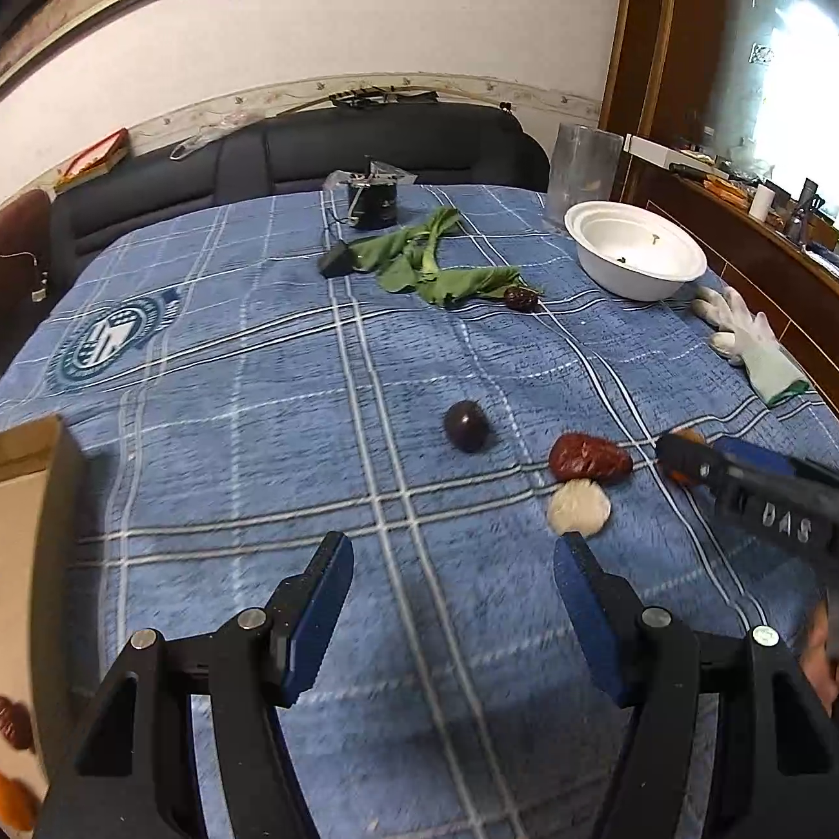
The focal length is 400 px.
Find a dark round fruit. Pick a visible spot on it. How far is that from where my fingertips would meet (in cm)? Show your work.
Where the fingertips would meet: at (453, 538), depth: about 13.1 cm
Dark round fruit: at (464, 423), depth: about 20.1 cm
Forward = object depth - fingertip depth = 20.1 - 13.1 = 7.0 cm
Right of the fingertips: about 0.6 cm
Down from the fingertips: about -4.0 cm
Total distance = sqrt(forward^2 + right^2 + down^2) = sqrt(7.0^2 + 0.6^2 + (-4.0)^2) = 8.1 cm
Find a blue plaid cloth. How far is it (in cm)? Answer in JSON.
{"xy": [250, 406], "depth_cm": 21.4}
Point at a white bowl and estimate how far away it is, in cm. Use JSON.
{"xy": [634, 252], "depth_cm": 37.5}
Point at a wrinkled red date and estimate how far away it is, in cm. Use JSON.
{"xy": [576, 455], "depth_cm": 18.8}
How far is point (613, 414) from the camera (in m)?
0.238
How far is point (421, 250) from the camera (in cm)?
34.8
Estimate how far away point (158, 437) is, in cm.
19.2
